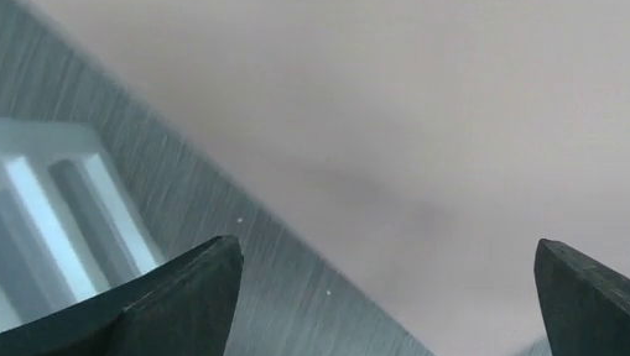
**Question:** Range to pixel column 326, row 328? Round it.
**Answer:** about 35 centimetres

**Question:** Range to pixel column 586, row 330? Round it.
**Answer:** about 10 centimetres

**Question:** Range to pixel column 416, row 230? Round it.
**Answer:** about 23 centimetres

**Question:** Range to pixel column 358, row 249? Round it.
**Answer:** about 23 centimetres

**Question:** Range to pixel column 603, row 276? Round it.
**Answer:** about 10 centimetres

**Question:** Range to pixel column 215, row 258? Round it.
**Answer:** about 13 centimetres

